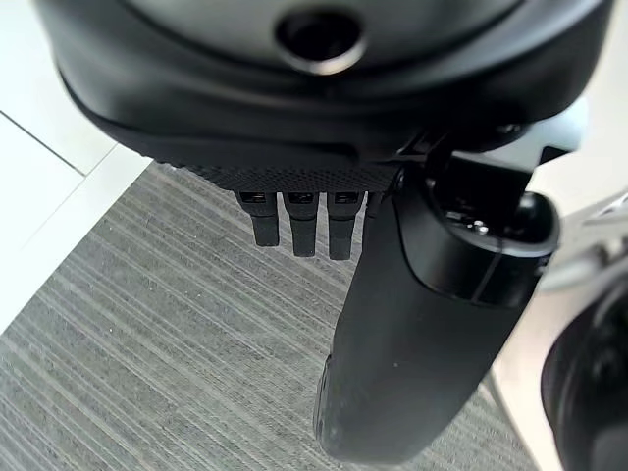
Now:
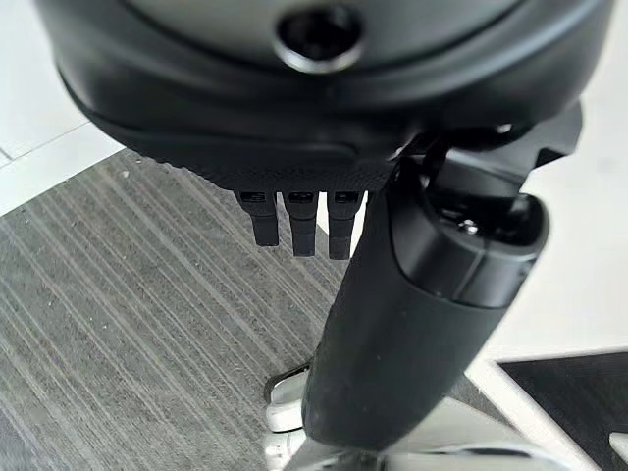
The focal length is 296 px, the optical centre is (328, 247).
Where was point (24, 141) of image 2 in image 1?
[88, 158]
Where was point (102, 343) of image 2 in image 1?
[201, 308]
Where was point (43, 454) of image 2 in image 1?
[182, 404]
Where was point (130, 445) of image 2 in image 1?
[249, 381]
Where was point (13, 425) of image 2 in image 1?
[151, 388]
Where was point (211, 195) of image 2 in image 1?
hidden
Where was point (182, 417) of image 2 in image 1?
[283, 350]
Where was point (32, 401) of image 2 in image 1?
[161, 365]
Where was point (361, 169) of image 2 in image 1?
on the gripper
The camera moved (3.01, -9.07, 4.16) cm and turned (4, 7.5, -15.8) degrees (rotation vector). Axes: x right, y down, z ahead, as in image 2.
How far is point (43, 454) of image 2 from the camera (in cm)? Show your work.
Same point in image 1: (182, 404)
Lens distortion: too large to triangulate
Depth by eye ≈ 45.1 cm
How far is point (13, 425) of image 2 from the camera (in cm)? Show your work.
Same point in image 1: (151, 388)
Lens distortion: too large to triangulate
Depth by eye ≈ 45.4 cm
